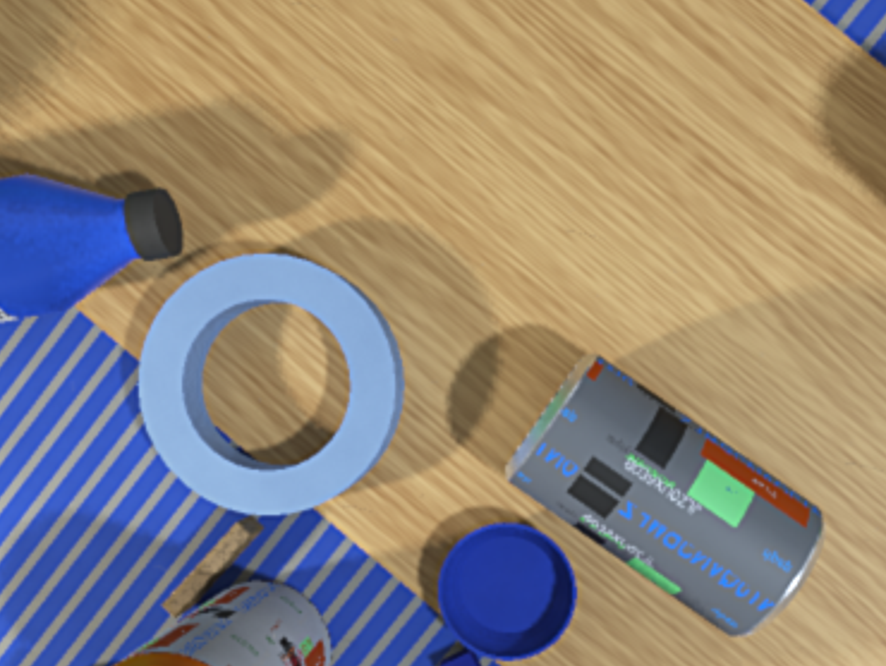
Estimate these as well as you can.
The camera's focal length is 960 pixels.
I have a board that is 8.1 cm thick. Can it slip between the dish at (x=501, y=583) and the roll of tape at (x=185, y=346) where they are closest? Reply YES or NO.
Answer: NO
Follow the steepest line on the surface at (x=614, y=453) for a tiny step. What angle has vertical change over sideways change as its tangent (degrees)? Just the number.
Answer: 7
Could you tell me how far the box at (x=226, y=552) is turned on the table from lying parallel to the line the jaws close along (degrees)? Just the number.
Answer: 48
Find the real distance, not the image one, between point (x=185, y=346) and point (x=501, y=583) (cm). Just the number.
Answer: 17.8
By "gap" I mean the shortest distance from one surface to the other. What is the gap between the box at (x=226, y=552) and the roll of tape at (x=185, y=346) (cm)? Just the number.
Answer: 0.6
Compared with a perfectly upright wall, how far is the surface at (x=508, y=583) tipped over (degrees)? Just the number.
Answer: 90
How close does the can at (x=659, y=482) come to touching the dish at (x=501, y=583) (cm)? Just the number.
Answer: 1.5
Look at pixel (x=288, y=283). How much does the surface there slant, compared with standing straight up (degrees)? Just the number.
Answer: 90
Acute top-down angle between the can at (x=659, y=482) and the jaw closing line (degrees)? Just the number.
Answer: 34
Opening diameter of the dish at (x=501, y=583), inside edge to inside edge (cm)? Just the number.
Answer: 5.9
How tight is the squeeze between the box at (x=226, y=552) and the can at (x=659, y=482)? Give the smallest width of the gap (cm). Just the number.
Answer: 12.0
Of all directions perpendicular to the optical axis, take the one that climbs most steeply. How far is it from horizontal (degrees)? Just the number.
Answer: 7
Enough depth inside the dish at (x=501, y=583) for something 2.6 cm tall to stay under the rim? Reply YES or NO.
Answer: NO
